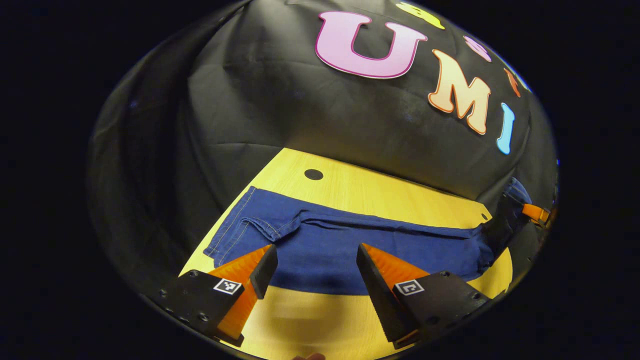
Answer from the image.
> how far away is point (404, 272) from the camera in this shot
Use a full sentence.
Relative to the camera, point (404, 272) sits at a depth of 0.079 m.
> Tell me the distance between the camera and point (240, 284). Use a full sentence.
Point (240, 284) is at a depth of 0.063 m.
> What is the true 3D distance from point (240, 284) to point (404, 272)? Use a full sentence.
The straight-line distance between point (240, 284) and point (404, 272) is 0.102 m.
